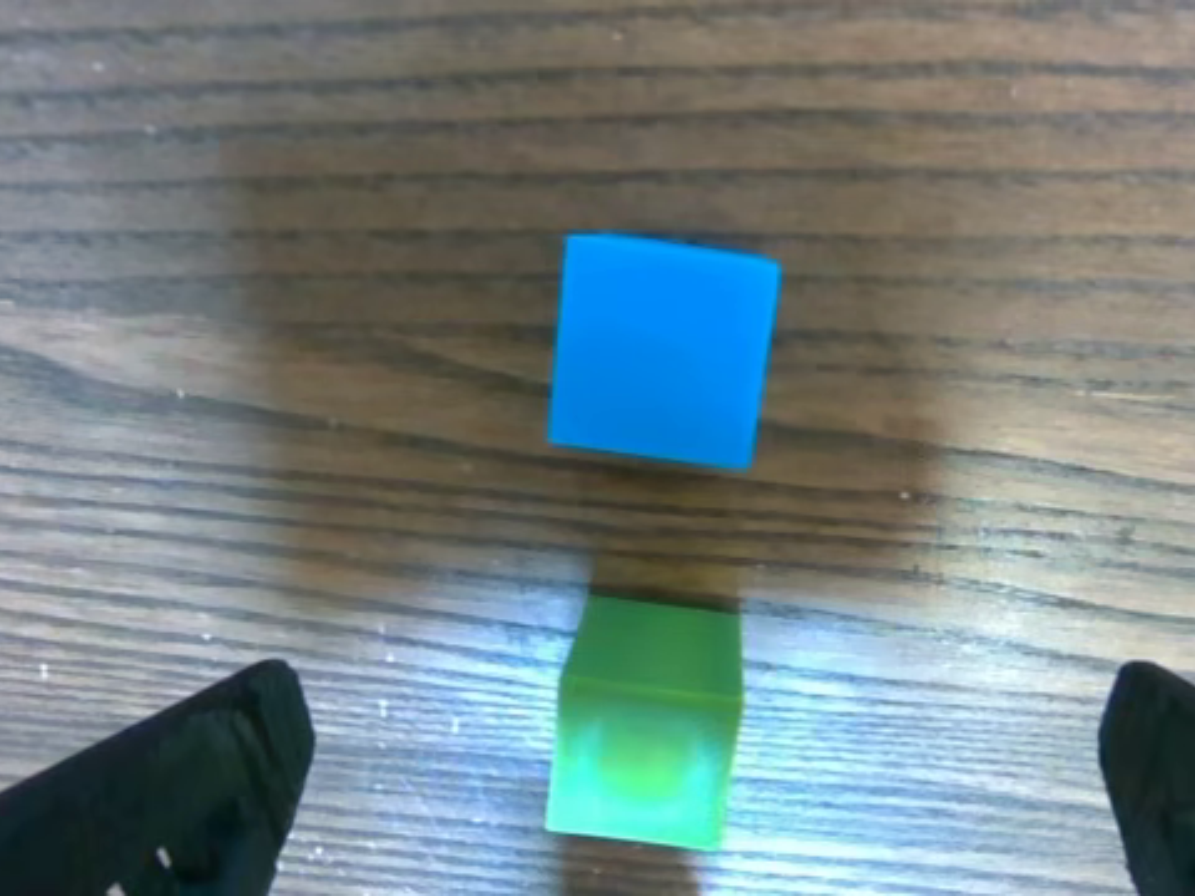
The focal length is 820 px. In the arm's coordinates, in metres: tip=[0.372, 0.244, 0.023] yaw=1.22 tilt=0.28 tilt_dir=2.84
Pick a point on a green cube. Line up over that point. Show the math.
Green cube: at (646, 723)
Going straight down, the gripper lands at: (699, 616)
Gap right in the image ≈ -0.007 m
Gap up in the image ≈ -0.010 m
Image right, in the arm's axes = (cos(yaw), sin(yaw)) = (cos(1.22), sin(1.22)) = (0.344, 0.939)
Image up, in the arm's axes = (-sin(yaw), cos(yaw)) = (-0.939, 0.344)
Move = gap right × image right + gap up × image up = -0.007 × (0.344, 0.939) + (-0.010) × (-0.939, 0.344) = (0.007, -0.010) m
Target = tip + move = (0.372, 0.244) + (0.007, -0.010) = (0.379, 0.234) m
Length of the move = √(0.007² + (-0.010)²) = 0.012 m
Lined up before moving (within 0.02 m)? 0.012 < 0.02, so yes
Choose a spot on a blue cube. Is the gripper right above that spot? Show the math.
Blue cube: at (665, 349)
Going straight down, the gripper lands at: (699, 616)
Gap right in the image ≈ -0.005 m
Gap up in the image ≈ 0.042 m
Image right, in the arm's axes = (cos(yaw), sin(yaw)) = (cos(1.22), sin(1.22)) = (0.344, 0.939)
Image up, in the arm's axes = (-sin(yaw), cos(yaw)) = (-0.939, 0.344)
Move = gap right × image right + gap up × image up = -0.005 × (0.344, 0.939) + 0.042 × (-0.939, 0.344) = (-0.041, 0.010) m
Target = tip + move = (0.372, 0.244) + (-0.041, 0.010) = (0.331, 0.254) m
Length of the move = √((-0.041)² + 0.010²) = 0.042 m
Lined up (within 0.02 m)? 0.042 ≥ 0.02, so no
